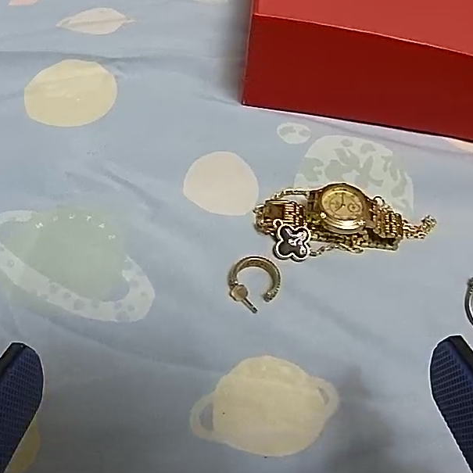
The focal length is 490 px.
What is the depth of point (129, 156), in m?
0.195
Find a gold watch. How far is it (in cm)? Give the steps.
Position in the image: (338, 214)
Endpoints: (340, 183), (348, 250)
Span in the image = sqrt((348 - 340)^2 + (250 - 183)^2) = 67 px
True span ≈ 2.6 cm
Depth = focal length * true span / span in the image = 490 * 2.6 / 67 = 19.0 cm
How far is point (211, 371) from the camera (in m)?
0.147
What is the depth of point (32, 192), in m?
0.179
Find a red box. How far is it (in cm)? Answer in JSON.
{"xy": [391, 13], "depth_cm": 29.3}
